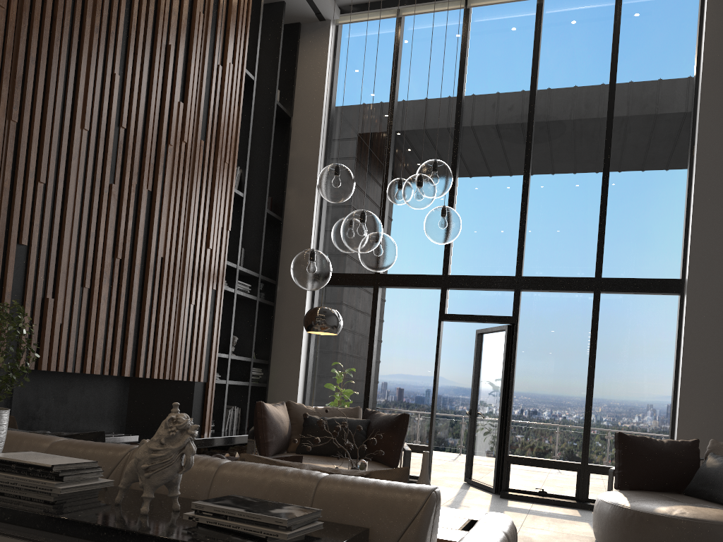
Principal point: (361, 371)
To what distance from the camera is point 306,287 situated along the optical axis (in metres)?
3.52

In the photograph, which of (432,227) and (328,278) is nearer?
(328,278)

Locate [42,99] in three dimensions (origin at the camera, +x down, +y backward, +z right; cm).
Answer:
(-188, -425, -219)

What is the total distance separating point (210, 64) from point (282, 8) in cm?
219

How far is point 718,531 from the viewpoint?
13.7 ft

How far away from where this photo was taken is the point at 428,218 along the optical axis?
12.6 feet

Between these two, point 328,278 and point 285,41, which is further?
point 285,41

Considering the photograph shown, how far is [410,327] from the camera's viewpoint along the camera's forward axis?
759 centimetres

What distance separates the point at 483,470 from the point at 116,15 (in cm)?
589

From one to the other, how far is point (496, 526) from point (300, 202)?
21.1ft

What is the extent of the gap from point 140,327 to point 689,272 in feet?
17.8

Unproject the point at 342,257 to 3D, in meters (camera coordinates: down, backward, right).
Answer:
(-1.46, -7.95, -0.25)

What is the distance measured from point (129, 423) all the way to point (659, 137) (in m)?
6.34

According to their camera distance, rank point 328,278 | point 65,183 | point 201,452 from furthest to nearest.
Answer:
point 201,452
point 65,183
point 328,278

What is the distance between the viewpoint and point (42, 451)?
2041 millimetres

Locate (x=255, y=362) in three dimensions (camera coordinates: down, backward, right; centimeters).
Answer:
(-11, -761, -131)

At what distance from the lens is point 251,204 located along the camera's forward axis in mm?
7574

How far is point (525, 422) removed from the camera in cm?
706

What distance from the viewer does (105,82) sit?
187 inches

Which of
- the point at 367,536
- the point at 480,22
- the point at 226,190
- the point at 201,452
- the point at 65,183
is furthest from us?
the point at 480,22

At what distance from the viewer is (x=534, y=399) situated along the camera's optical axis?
23.1 feet

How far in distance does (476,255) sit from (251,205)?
281cm

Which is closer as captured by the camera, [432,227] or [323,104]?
[432,227]
